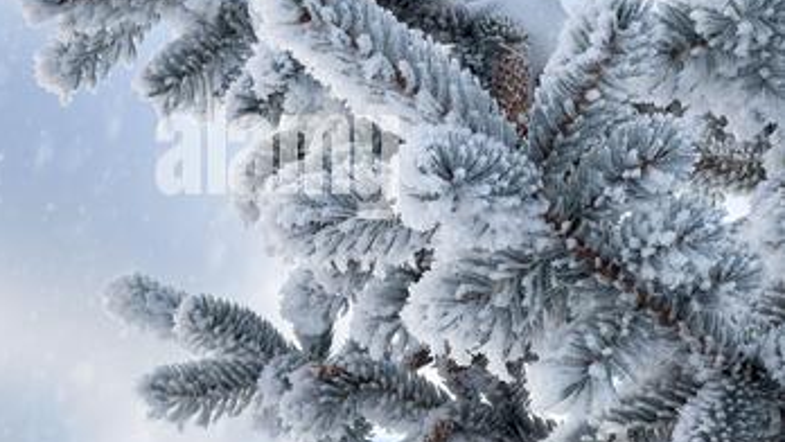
the pine cone located at (513,86) range from camera - 1.22 m
estimated depth of the frosted fir branch located at (368,52) - 0.85 m
the surface at (362,188) camera distance - 0.91 m
